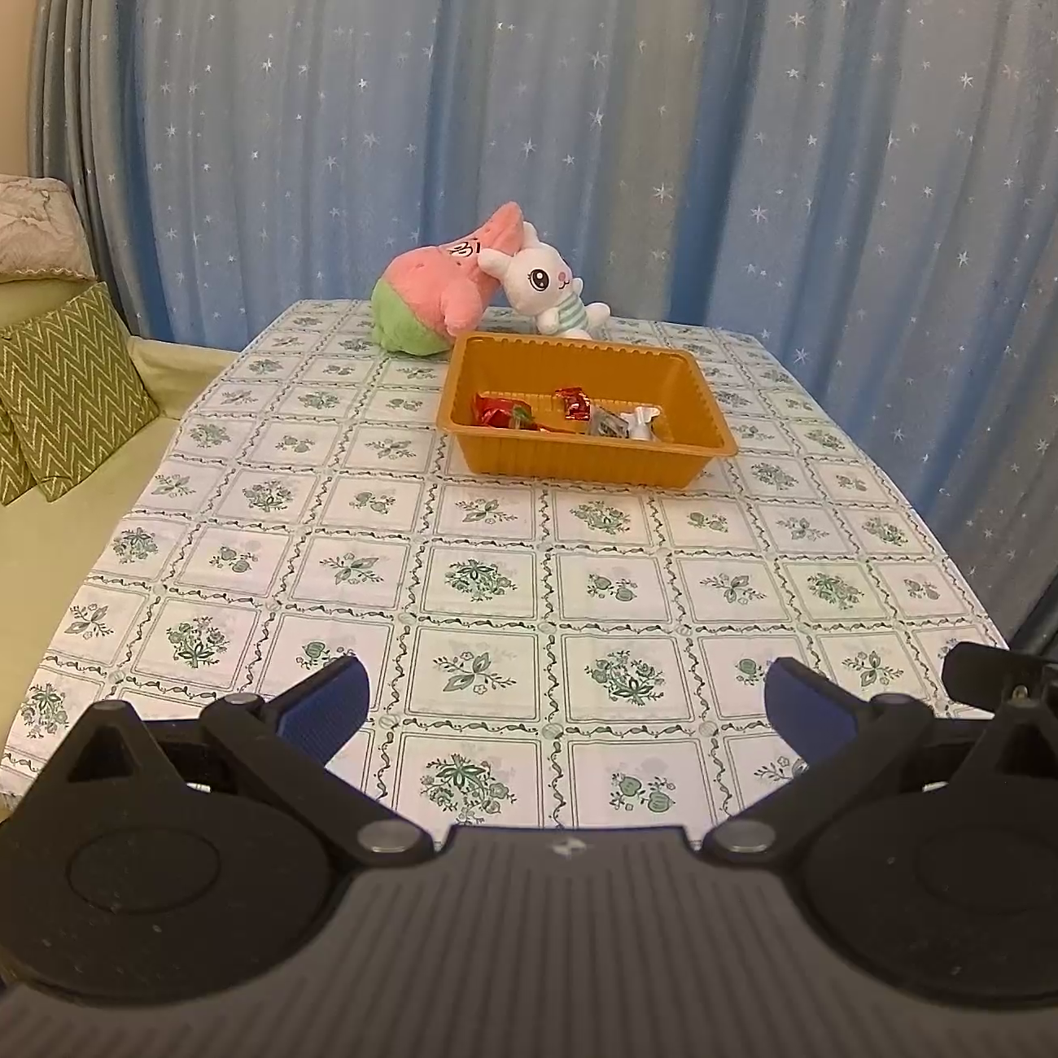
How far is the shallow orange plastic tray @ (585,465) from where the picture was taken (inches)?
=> 21.9 in.
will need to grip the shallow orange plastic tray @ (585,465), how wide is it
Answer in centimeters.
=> 27.3 cm.
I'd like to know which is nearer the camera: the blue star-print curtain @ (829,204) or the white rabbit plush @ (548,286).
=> The white rabbit plush.
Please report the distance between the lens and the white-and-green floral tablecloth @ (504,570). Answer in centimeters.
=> 47.1 cm.
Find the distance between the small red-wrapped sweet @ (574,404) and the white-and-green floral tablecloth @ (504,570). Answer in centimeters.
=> 26.0 cm.
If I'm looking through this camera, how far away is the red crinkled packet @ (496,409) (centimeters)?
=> 60.6 cm.
